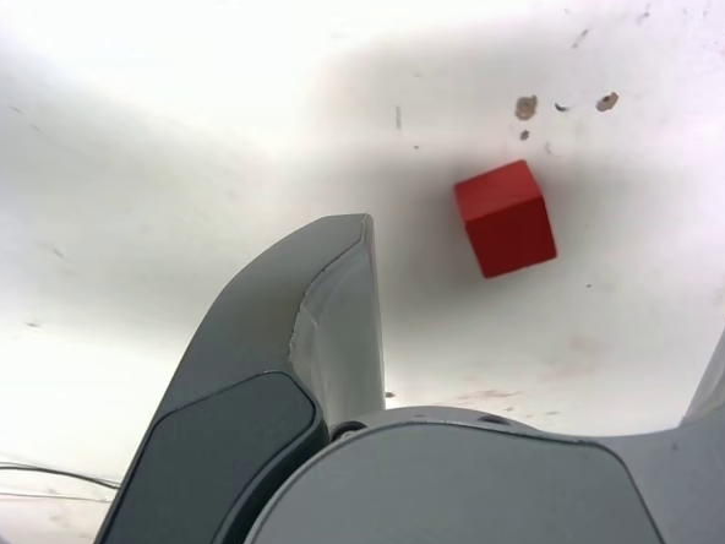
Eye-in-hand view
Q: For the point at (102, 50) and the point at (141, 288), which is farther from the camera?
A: Looks like the point at (141, 288).
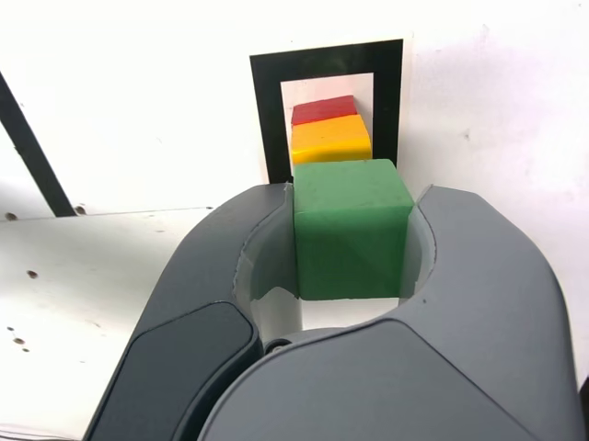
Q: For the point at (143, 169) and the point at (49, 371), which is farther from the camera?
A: Looks like the point at (49, 371).
